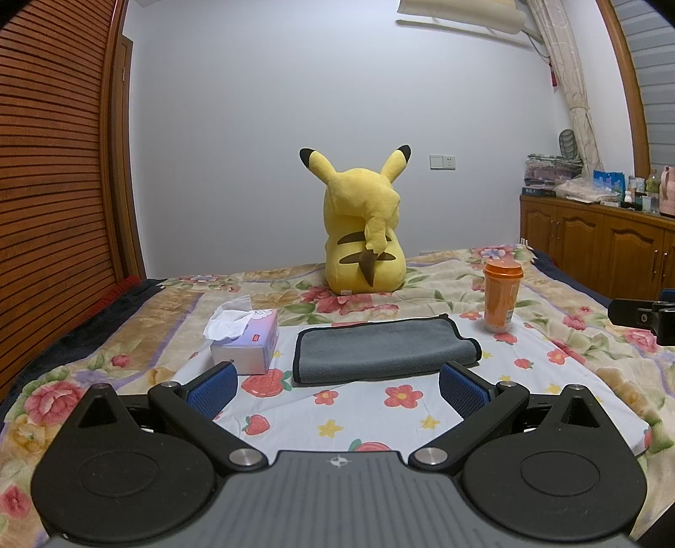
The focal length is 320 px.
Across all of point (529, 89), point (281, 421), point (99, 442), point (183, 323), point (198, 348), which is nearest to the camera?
point (99, 442)

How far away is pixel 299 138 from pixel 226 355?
156.5 cm

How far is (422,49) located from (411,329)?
191.1 centimetres

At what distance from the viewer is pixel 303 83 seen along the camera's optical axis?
156.1 cm

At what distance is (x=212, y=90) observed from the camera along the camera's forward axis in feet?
4.966

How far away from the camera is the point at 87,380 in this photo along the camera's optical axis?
407mm

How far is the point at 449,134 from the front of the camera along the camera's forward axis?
1.712 meters

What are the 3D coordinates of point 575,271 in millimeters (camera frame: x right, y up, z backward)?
(1317, 119, -1406)

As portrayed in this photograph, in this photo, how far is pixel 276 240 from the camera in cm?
185.7

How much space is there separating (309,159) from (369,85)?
1079mm

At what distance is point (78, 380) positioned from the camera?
396 millimetres

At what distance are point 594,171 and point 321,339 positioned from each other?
1904 mm

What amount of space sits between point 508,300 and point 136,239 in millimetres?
2038

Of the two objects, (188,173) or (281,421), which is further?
(188,173)

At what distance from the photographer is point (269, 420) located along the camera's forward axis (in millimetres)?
380

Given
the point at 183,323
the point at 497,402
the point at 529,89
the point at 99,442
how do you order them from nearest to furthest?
the point at 99,442 < the point at 497,402 < the point at 183,323 < the point at 529,89

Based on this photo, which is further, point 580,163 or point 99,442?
point 580,163

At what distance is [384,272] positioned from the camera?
0.856m

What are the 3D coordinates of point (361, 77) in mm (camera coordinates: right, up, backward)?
(123, 1302, -1572)

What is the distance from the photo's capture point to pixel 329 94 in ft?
5.240

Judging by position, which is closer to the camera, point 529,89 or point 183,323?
point 183,323

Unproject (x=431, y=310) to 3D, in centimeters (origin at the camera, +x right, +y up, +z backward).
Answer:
(22.2, -4.3, -75.3)

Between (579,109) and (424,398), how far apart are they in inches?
80.33
